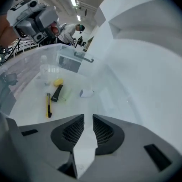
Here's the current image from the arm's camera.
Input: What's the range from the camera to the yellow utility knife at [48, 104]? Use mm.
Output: 266 mm
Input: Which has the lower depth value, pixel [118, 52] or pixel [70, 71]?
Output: pixel [118, 52]
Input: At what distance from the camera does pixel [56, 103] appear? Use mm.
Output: 311 mm
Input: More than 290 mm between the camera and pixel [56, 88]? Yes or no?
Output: yes
